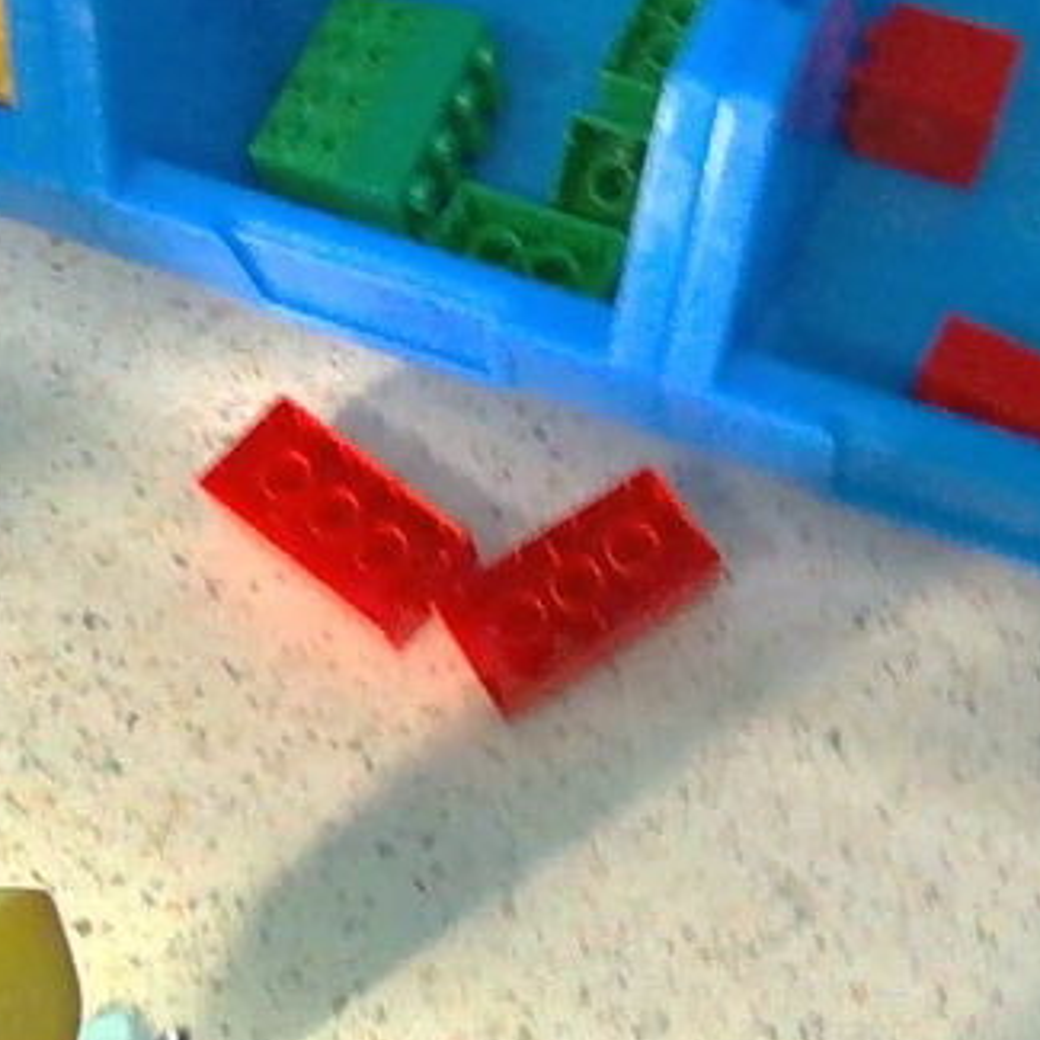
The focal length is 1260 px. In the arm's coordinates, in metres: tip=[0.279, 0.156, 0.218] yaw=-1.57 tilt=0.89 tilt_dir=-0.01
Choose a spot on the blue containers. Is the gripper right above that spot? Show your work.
Blue containers: at (747, 398)
Spot straight below the gripper: (671, 1029)
Gap right in the picture ≈ 0.017 m
Gap up in the picture ≈ 0.128 m
Picture right, in the arm's axes = (cos(yaw), sin(yaw)) = (cos(-1.57), sin(-1.57)) = (0.001, -1.000)
Picture up, in the arm's axes = (-sin(yaw), cos(yaw)) = (1.000, 0.001)
Move = gap right · picture right + gap up · picture up = 0.017 · (0.001, -1.000) + 0.128 · (1.000, 0.001) = (0.128, -0.017) m
Target = tip + move = (0.279, 0.156) + (0.128, -0.017) = (0.407, 0.139) m
Distance to move = √(0.128² + (-0.017)²) = 0.129 m
Lined up (within 0.02 m)? 0.129 ≥ 0.02, so no
